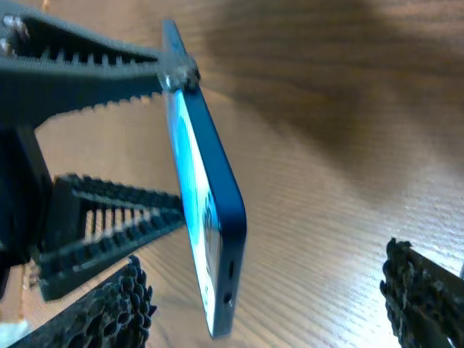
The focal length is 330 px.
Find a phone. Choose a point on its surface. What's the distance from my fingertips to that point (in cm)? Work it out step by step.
Where the fingertips would meet: at (254, 285), depth ≈ 9.5 cm
Phone: at (212, 198), depth ≈ 8.4 cm
Ahead = object depth - fingertip depth = 8.4 - 9.5 = -1.1 cm
Right of the fingertips ≈ -1.1 cm
Down from the fingertips ≈ -2.7 cm
Total distance = √(ahead² + right² + down²) = √((-1.1)² + (-1.1)² + (-2.7)²) = 3.1 cm
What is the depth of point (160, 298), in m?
0.329
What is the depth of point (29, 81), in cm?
9.1
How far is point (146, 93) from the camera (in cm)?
11.8
